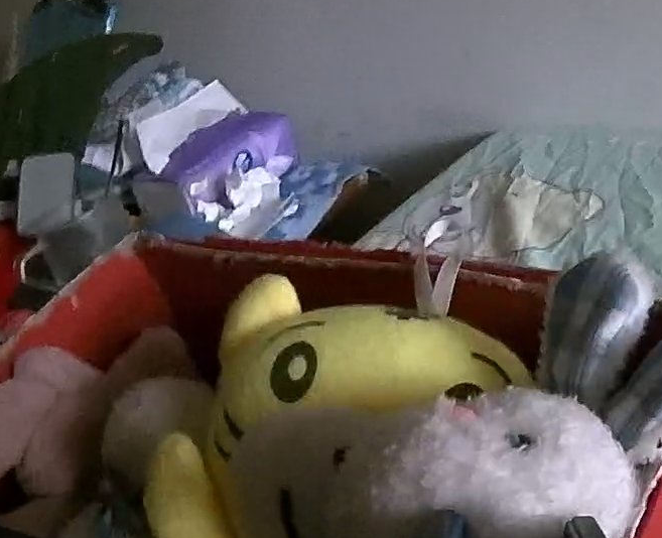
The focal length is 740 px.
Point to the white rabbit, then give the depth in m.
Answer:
(516, 471), 0.139 m

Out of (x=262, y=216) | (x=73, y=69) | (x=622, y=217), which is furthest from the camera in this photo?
(x=73, y=69)

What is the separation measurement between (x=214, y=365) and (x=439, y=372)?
19.8 cm

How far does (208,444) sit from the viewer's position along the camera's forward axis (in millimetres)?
252

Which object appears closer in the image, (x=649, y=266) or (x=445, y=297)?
(x=445, y=297)

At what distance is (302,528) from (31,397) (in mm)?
167

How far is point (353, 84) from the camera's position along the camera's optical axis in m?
0.821

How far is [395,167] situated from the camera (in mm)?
843

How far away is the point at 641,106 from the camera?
61.4 cm

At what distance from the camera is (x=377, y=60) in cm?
78.4

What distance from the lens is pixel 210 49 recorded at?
3.090 feet

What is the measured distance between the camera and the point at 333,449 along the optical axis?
8.27 inches

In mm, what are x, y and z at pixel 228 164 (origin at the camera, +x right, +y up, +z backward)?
(-104, 103, -740)

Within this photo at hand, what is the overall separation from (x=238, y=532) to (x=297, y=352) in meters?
0.060

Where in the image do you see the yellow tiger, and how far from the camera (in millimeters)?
(335, 379), 227 millimeters

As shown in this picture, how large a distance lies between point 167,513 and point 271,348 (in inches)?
2.53

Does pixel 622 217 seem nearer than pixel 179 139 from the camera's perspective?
Yes

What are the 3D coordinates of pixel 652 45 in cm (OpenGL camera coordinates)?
(26.0, 19.5, -57.6)

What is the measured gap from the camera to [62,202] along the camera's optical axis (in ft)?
2.331
